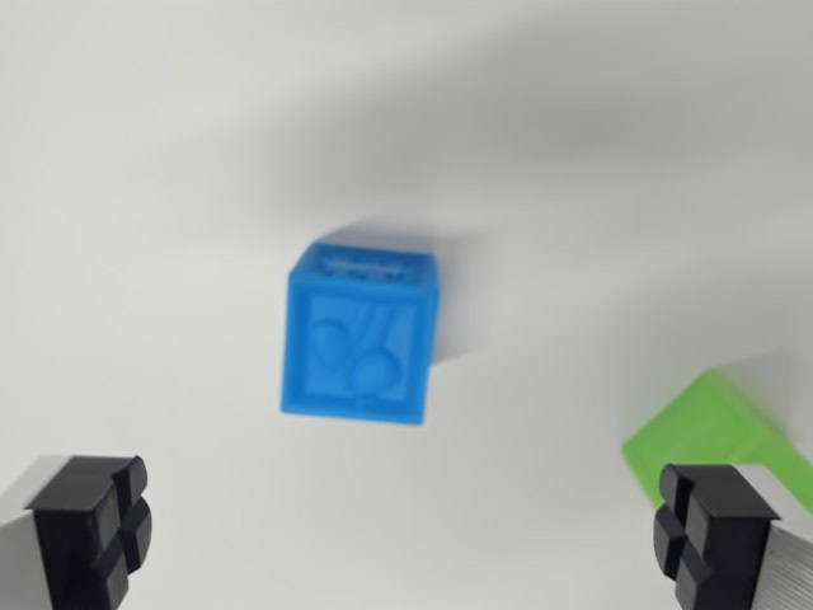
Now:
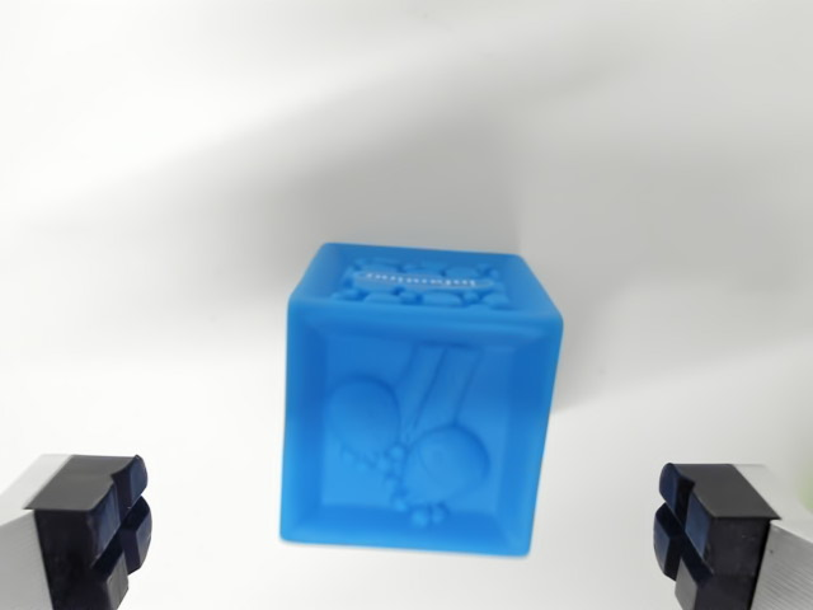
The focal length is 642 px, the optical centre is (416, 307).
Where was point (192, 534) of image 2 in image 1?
[219, 431]
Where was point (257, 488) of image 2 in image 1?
[263, 401]
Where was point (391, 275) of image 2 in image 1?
[350, 262]
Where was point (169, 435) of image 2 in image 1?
[207, 363]
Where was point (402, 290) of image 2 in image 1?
[355, 271]
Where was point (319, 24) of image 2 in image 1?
[312, 112]
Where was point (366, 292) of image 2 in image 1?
[333, 272]
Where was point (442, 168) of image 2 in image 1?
[385, 199]
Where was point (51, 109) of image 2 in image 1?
[144, 155]
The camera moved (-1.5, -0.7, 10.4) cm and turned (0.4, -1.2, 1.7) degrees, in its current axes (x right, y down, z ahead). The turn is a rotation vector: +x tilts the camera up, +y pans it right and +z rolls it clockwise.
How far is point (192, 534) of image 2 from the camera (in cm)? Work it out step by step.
Match in image 1: (219, 431)
Lens distortion: small
Corrected for the turn = (219, 431) rotated by (-0.4, 1.2, -1.7) degrees = (237, 440)
Shift in y = 440 - 534 = -94 px
Pixels from centre = 440 - 307 = 133 px
Depth = (focal length * move down - pixels from centre * move ahead) / shift = (642 * (-0.7) - 133 * 10.4) / (-94) = (-449.4 - 1383.2) / (-94) = -1832.6 / (-94) = 19.5 cm
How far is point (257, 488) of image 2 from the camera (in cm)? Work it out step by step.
Match in image 1: (263, 401)
Lens distortion: small
Corrected for the turn = (263, 401) rotated by (-0.4, 1.2, -1.7) degrees = (280, 409)
Shift in y = 409 - 488 = -79 px
Pixels from centre = 409 - 307 = 102 px
Depth = (focal length * move down - pixels from centre * move ahead) / shift = (642 * (-0.7) - 102 * 10.4) / (-79) = (-449.4 - 1060.8) / (-79) = -1510.2 / (-79) = 19.1 cm
